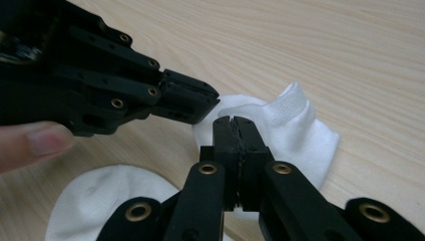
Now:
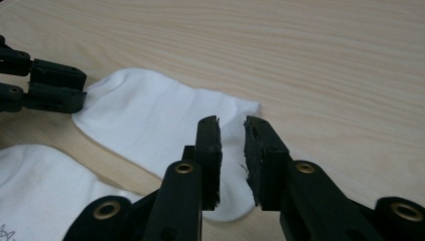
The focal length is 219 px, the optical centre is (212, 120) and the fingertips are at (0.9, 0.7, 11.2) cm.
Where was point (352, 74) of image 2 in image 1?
out of view
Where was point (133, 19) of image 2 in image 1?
[229, 29]
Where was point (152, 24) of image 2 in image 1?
[253, 39]
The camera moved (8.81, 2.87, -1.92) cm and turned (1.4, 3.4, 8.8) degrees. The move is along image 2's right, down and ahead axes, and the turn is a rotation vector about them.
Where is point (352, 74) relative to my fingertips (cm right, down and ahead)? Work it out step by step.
Same point in image 1: out of view, so can't triangulate
Depth by eye ≈ 18.2 cm
Right of the camera ≈ 11.8 cm
Down from the camera ≈ -3.8 cm
From the fingertips = (right, down, depth) − fingertips = (11.8, -3.8, 18.2) − (0.9, 0.7, 11.2) = (10.9, -4.5, 7.0) cm
If I closed now, would that point be between the fingertips? no
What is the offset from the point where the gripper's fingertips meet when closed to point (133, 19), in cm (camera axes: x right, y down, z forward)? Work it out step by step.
Same point in image 1: (229, 29)
Lens distortion: small
With the camera's turn undone = (229, 29) rotated by (-1.4, -3.4, -8.8) degrees = (202, 35)
Parallax in x = 202 − 133 = 69 px
Pixels from centre = 202 − 212 = -10 px
Depth = (focal length × move right − pixels from centre × move ahead) ÷ parallax = (219 × 8.81 − (-10) × (-1.92)) ÷ 69 = (1929.39 − 19.2) ÷ 69 = 1910.19 ÷ 69 = 27.7 cm
Right of the camera = (x − centre x) × depth ÷ focal length = (133 − 212) × 27.7 ÷ 219 = -10.0 cm
Down from the camera = (y − centre y) × depth ÷ focal length = (19 − 120) × 27.7 ÷ 219 = -12.8 cm
From the fingertips = (right, down, depth) − fingertips = (-10.0, -12.8, 27.7) − (0.9, 0.7, 11.2) = (-10.9, -13.5, 16.5) cm
If I closed now, would that point be between the fingertips? no
